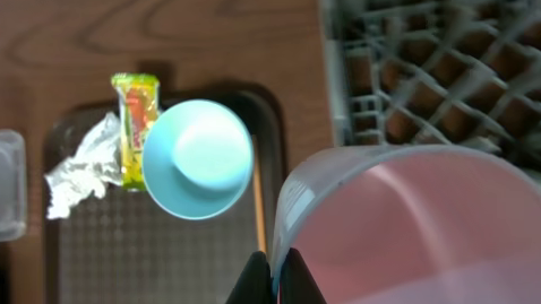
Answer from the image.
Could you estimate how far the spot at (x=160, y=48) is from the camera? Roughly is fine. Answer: Roughly 44 cm from the viewpoint.
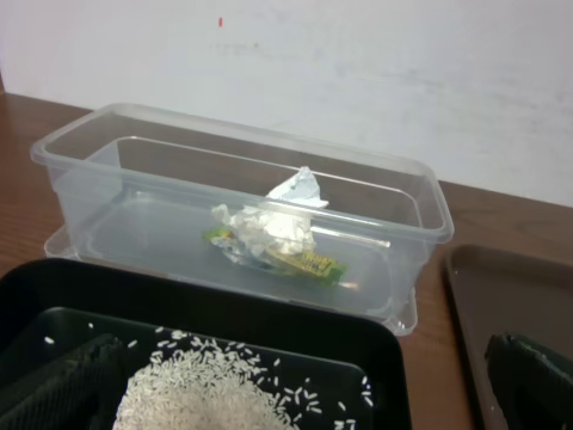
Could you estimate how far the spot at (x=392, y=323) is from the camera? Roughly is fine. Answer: Roughly 33 cm from the viewpoint.
